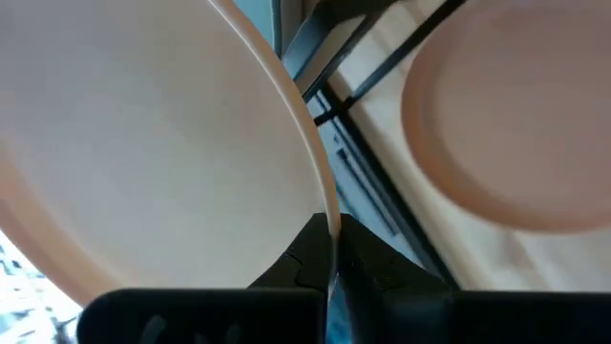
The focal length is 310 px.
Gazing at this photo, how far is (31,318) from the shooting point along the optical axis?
3963 mm

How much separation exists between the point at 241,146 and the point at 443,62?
228mm

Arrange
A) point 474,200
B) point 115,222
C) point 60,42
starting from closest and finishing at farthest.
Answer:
point 60,42, point 115,222, point 474,200

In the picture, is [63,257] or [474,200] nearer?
[63,257]

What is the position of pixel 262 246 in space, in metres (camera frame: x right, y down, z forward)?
(-0.019, 0.030, 0.128)

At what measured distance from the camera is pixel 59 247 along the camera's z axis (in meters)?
0.167

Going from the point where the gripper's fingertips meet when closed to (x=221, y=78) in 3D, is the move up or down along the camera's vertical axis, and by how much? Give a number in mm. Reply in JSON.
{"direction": "up", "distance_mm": 51}

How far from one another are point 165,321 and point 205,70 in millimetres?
88

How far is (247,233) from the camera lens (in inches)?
5.09

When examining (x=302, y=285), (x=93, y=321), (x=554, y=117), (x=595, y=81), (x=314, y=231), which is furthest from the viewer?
(x=554, y=117)

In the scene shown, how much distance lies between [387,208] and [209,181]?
0.294 metres

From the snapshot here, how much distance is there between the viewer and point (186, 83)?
110 millimetres

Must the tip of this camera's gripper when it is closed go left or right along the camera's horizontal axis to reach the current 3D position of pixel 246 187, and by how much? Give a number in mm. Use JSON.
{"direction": "left", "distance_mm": 34}

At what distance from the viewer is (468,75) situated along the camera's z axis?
0.257 meters

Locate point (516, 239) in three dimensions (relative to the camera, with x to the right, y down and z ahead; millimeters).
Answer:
(196, 61, 288)

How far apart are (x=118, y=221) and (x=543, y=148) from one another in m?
0.295

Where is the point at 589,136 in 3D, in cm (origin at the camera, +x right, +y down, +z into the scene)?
(19.7, -2.7, 21.3)

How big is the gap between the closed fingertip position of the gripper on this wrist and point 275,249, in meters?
0.030

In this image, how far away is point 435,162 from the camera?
30.9cm

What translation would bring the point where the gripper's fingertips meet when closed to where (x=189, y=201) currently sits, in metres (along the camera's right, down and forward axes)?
(-0.062, -0.007, 0.027)

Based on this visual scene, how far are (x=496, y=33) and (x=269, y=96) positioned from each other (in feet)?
0.714

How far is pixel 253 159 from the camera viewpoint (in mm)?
113

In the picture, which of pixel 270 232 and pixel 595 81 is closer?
pixel 270 232

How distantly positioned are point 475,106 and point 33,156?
0.305 metres

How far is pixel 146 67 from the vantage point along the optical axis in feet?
0.370

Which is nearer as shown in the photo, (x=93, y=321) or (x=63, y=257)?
(x=93, y=321)

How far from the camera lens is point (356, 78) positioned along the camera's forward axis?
0.349m
